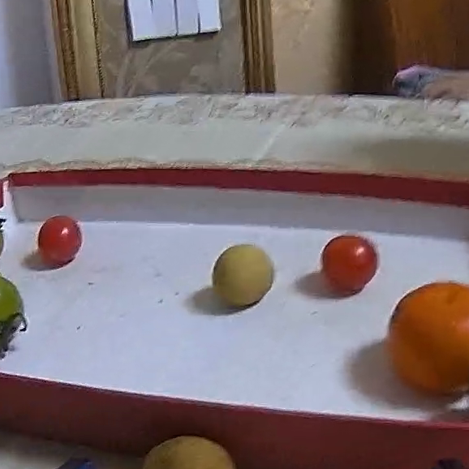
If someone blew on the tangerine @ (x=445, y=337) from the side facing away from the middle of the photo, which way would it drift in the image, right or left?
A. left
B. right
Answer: A
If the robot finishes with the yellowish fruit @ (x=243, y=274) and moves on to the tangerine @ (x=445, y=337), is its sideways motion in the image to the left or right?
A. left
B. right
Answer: B
